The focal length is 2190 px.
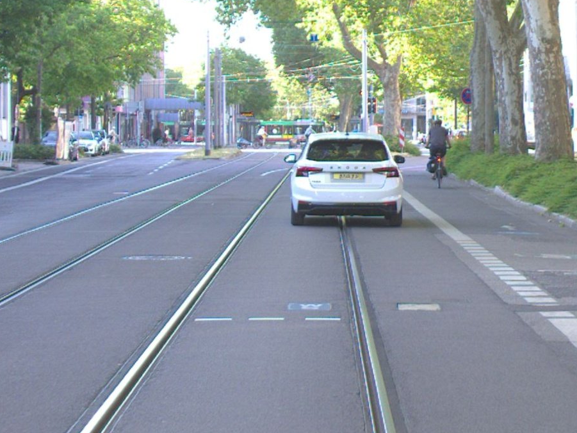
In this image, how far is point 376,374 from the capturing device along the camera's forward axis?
13.4 metres

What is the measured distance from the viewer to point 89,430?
11133mm

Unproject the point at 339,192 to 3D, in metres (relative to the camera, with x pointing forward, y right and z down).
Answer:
(32.51, 0.75, -0.35)

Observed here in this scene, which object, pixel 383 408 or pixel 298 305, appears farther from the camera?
pixel 298 305

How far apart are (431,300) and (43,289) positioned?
3.55 metres

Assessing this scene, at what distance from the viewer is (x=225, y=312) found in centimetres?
1773

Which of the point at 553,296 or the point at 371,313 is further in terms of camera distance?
the point at 553,296

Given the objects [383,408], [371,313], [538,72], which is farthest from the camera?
[538,72]

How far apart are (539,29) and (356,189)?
94.7ft

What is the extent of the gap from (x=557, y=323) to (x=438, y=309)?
1.48 m

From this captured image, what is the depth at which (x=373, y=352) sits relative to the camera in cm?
1468

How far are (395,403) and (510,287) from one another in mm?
8447

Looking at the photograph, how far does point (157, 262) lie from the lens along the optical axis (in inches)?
933

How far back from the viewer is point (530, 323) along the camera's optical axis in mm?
16740

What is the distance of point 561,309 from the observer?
1816 cm

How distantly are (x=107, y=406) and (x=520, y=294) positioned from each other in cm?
838

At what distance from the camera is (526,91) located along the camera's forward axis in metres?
59.8

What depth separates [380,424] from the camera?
11.2m

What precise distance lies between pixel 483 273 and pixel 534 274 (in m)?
0.65

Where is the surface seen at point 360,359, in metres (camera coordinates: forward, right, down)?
(14.12, 0.46, 0.91)

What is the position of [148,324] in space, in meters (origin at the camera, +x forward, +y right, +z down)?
(16.53, -1.04, 0.80)

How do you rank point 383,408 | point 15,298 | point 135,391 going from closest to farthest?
point 383,408, point 135,391, point 15,298
